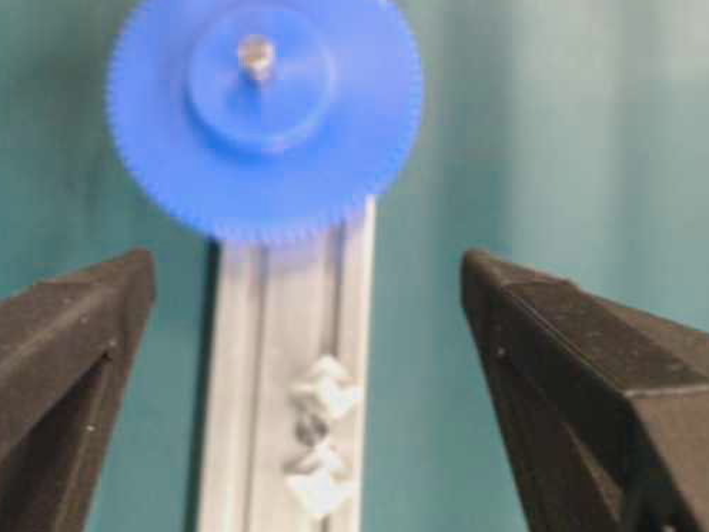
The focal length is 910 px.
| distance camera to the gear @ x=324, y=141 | 0.345m |
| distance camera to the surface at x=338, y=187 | 0.344m |
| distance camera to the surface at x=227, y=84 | 0.339m |
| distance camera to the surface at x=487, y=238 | 0.389m |
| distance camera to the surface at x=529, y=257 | 0.387m |
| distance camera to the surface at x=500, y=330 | 0.144m |
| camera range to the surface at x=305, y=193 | 0.344m |
